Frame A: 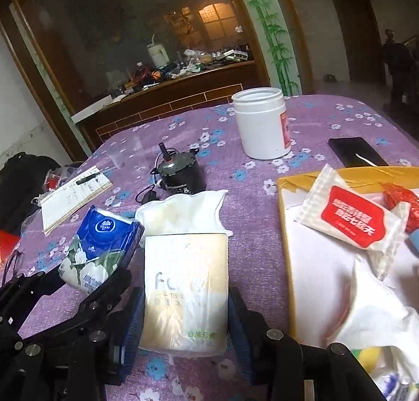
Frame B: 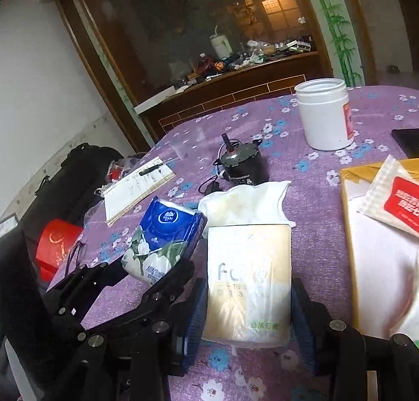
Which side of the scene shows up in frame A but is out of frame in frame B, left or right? right
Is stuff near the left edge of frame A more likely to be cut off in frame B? no
